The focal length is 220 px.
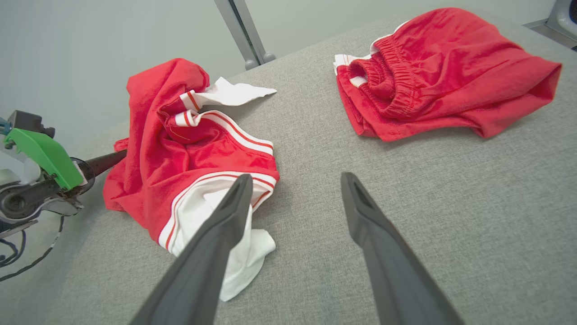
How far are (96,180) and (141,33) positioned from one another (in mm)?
552

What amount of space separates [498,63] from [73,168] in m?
0.452

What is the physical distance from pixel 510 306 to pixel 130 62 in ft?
3.216

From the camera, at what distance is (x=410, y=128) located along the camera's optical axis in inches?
7.75

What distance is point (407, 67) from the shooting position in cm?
21.2

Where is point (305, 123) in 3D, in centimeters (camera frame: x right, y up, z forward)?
(2.1, 4.7, 26.5)

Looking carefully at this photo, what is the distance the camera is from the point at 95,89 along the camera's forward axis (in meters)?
0.768

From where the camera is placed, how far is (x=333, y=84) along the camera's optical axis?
11.58 inches

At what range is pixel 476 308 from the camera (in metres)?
0.136

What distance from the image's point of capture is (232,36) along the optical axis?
0.700 meters

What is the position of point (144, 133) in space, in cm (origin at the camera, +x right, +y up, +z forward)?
(-16.3, 3.3, 24.9)

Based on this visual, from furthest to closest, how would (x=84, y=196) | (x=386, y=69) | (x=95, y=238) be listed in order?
(x=84, y=196), (x=95, y=238), (x=386, y=69)

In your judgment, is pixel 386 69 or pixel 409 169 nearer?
pixel 409 169

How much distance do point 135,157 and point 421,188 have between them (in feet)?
0.987

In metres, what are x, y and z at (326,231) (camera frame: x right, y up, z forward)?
(0.033, -0.058, 0.187)

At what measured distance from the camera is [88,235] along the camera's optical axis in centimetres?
27.3

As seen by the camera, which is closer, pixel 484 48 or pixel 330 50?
pixel 484 48

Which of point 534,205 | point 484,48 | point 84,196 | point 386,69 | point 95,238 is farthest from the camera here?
point 84,196

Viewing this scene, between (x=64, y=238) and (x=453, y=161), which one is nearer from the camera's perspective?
(x=453, y=161)

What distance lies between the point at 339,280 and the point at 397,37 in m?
0.255

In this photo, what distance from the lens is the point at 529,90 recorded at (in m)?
0.168

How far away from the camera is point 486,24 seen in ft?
0.703
